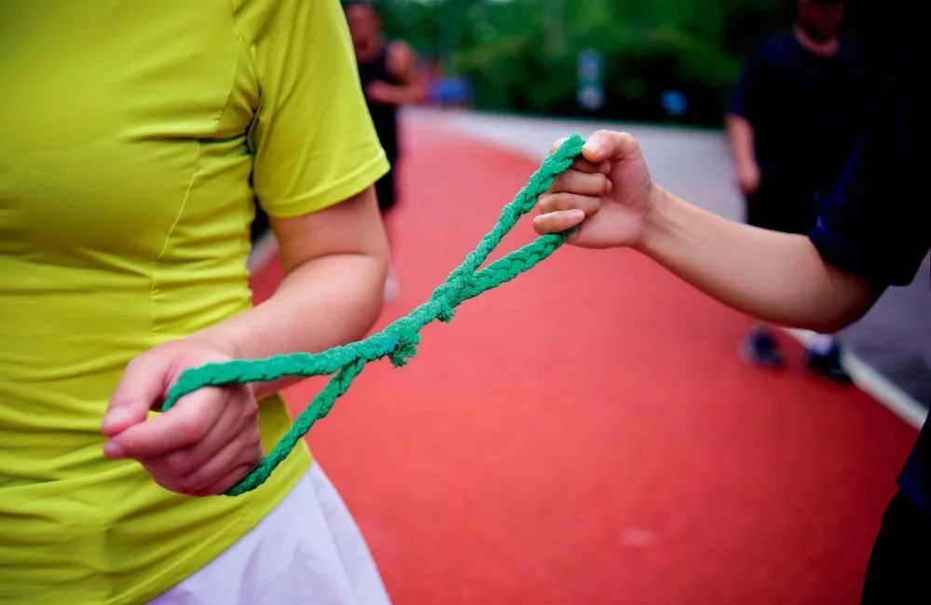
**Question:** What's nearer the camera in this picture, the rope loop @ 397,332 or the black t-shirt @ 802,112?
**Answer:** the rope loop

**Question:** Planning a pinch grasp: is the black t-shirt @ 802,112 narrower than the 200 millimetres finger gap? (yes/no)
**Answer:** no

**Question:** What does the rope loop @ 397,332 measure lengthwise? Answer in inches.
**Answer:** 18.3 inches

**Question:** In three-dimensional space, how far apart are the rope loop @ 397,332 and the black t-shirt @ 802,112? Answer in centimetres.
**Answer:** 267.5 centimetres

